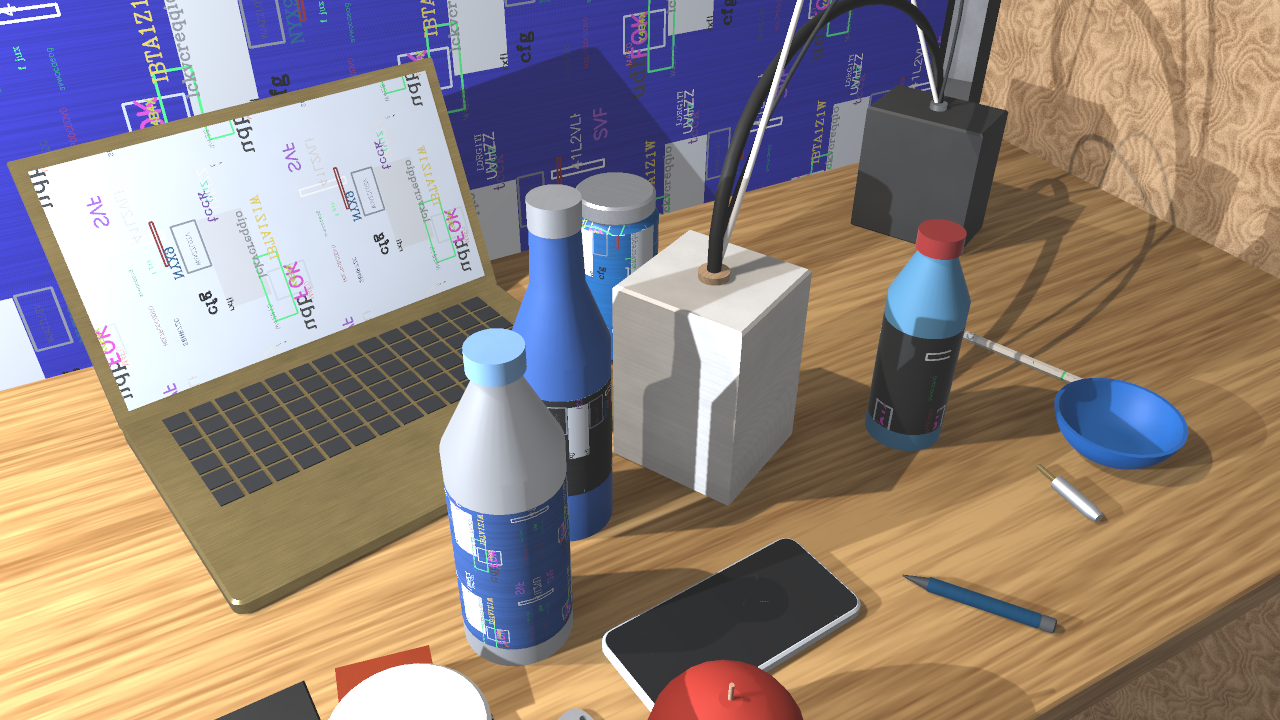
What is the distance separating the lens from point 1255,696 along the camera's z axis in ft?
3.575

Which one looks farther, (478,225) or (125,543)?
(478,225)

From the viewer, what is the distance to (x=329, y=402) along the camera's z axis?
763mm

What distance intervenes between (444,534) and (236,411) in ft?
0.649

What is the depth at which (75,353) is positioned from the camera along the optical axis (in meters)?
0.914

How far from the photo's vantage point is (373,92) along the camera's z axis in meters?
0.813

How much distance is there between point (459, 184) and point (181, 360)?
25.9cm

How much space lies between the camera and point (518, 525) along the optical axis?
0.526m

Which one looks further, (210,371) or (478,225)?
(478,225)

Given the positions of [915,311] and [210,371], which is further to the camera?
[210,371]

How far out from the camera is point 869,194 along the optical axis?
3.219 feet

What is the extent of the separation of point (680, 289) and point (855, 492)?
190 mm

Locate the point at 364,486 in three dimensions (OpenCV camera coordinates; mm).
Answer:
(-183, 84, 692)

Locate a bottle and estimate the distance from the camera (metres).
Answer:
(569, 352), 0.586 metres

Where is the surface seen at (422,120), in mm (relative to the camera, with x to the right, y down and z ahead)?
(-175, -193, 840)

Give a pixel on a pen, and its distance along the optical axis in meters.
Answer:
(986, 603), 0.621 meters

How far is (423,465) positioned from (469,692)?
285 millimetres

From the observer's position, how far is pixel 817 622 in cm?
60.8

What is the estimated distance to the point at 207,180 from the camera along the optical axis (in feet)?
2.461
